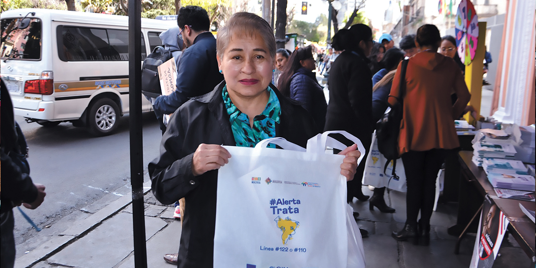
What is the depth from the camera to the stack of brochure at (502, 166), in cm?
278.7
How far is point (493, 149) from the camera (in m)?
3.080
